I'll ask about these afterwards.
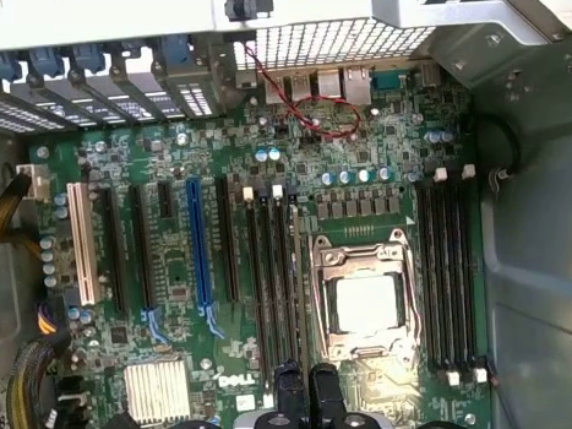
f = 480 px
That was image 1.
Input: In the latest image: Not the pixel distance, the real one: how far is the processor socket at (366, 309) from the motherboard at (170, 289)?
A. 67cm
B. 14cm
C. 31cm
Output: B
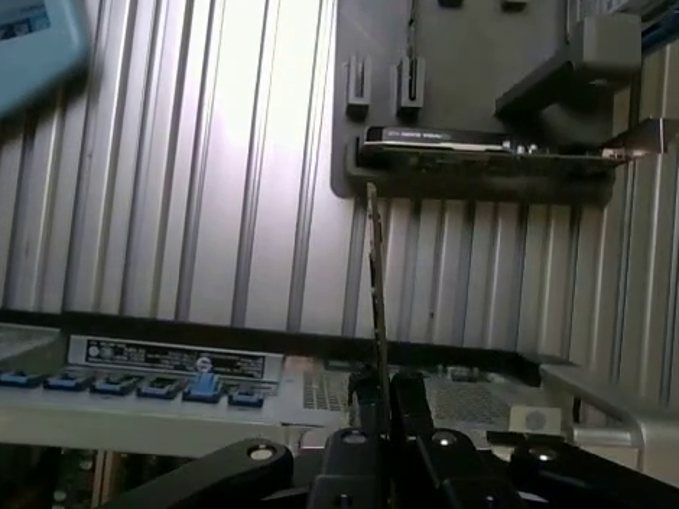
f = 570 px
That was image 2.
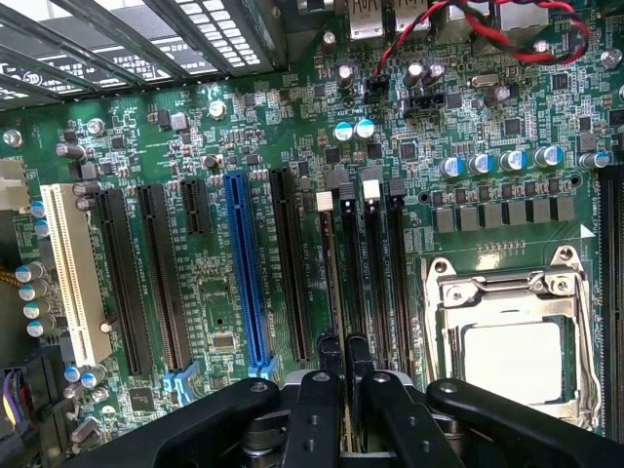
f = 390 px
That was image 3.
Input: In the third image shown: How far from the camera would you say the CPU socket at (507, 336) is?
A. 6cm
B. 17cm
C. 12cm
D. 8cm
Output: B
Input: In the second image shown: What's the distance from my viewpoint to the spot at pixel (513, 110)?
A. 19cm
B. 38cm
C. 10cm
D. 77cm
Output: B
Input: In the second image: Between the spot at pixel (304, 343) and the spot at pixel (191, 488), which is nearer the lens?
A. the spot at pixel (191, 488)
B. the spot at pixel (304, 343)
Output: A
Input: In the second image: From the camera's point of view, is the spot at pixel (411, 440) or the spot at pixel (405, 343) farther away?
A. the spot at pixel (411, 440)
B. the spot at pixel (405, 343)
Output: B
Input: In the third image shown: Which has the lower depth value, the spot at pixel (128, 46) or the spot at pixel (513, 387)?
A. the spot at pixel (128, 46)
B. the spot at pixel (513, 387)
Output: A
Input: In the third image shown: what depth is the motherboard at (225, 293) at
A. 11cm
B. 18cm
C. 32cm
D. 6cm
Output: B
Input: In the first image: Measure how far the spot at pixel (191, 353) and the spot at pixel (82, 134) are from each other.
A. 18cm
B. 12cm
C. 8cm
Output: A
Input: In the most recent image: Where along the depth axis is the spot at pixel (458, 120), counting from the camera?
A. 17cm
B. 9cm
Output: A
